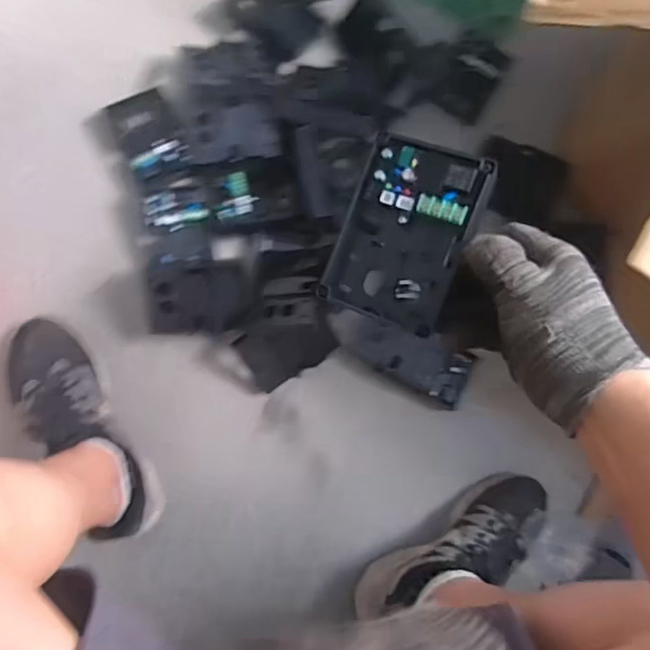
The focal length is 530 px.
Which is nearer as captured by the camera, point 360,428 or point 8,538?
point 8,538

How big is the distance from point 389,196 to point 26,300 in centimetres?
55.6

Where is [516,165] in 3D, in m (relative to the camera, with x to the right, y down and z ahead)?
(0.278, -0.231, 0.761)

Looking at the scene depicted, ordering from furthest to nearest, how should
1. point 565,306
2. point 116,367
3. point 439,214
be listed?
point 116,367 > point 439,214 > point 565,306

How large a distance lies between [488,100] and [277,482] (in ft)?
2.075

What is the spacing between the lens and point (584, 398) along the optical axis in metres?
0.289

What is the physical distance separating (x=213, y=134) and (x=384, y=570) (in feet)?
1.967

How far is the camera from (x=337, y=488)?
713mm

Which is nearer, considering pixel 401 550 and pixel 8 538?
pixel 8 538

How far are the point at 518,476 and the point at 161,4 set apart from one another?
2.686 ft

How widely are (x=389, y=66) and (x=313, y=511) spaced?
61.1cm

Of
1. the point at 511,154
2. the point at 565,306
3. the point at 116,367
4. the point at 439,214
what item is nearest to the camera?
the point at 565,306

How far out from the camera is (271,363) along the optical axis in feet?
2.292

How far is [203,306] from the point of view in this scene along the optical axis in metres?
0.674

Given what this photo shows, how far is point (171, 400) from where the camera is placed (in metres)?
0.677

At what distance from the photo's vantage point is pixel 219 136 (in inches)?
26.80

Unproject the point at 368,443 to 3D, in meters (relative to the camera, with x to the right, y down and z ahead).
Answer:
(0.059, 0.161, 0.716)

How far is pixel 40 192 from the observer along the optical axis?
72.1 cm

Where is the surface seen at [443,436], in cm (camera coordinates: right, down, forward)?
(16.3, 15.3, 72.1)

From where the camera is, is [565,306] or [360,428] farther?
[360,428]

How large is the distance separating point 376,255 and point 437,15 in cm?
62.1

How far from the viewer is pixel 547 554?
26.68 inches

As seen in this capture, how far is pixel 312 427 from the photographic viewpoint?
2.336ft
